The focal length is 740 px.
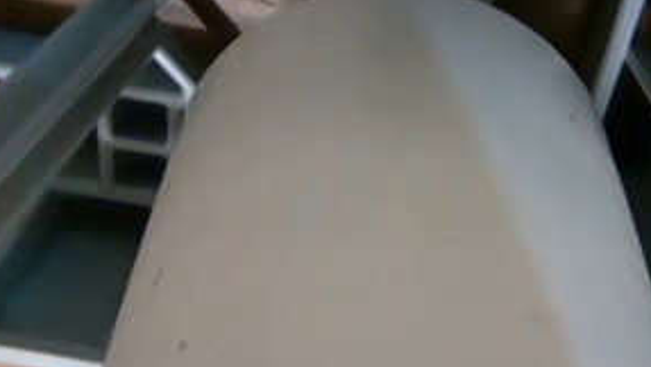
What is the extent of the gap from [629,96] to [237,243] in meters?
0.101

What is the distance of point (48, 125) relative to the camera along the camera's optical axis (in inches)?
4.50

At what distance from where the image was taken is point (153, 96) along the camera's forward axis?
0.522 feet

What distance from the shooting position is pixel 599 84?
14.2cm

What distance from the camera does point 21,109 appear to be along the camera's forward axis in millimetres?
112

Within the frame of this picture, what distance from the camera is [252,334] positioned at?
0.069m

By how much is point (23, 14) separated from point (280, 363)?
0.135 meters

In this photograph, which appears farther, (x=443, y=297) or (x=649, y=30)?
(x=649, y=30)

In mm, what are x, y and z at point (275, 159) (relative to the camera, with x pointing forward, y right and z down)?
(84, -6, -3)

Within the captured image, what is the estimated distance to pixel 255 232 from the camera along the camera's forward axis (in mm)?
78

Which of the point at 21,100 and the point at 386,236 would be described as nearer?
the point at 386,236

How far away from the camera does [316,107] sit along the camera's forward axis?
0.291 feet

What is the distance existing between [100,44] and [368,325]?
87 millimetres

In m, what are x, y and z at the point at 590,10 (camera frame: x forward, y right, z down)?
(0.145, 0.054, -0.035)

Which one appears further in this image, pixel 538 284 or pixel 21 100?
pixel 21 100

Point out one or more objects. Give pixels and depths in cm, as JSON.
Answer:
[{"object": "small white cup", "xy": [393, 282], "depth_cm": 7.1}]

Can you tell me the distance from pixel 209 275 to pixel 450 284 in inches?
0.96

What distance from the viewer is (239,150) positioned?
8.9 cm
